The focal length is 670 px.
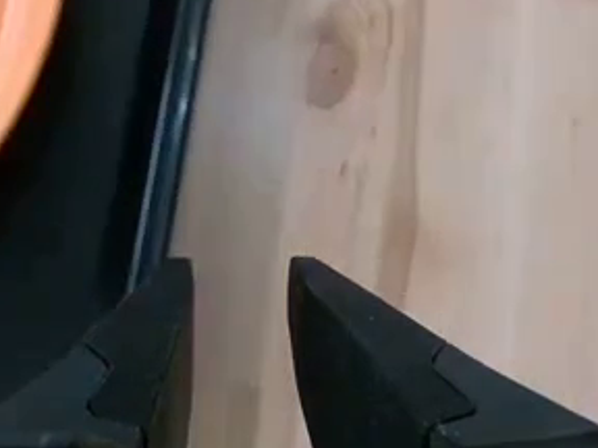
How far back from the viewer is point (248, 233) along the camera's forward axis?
0.720 feet

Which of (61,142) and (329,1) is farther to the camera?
(329,1)

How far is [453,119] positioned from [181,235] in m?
0.098

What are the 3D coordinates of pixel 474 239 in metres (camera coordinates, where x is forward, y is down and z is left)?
(0.228, 0.004, -0.055)

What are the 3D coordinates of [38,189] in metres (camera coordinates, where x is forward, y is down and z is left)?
(0.210, -0.011, 0.085)

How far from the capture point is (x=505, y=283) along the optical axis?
0.744ft

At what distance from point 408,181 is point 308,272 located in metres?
0.132

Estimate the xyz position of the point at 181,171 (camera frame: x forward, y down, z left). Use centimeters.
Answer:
(21.8, -1.7, 3.9)

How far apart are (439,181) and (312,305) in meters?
0.147

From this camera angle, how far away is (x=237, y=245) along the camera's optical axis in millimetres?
218

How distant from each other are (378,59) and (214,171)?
0.068m

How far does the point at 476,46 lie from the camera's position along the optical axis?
0.238 meters

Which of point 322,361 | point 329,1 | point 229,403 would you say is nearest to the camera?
point 322,361

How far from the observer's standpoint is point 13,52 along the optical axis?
7.88 inches

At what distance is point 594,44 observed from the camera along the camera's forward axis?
9.57 inches

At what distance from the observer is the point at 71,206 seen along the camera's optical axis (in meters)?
0.210

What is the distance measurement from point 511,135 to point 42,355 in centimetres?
16.8

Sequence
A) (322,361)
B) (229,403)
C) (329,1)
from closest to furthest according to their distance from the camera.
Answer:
(322,361)
(229,403)
(329,1)

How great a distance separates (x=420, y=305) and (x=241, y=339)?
57 millimetres

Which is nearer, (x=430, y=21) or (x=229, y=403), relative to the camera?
(x=229, y=403)

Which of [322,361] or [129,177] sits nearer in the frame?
[322,361]

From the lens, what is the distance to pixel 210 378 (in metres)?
0.212

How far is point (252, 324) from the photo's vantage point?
0.215 m
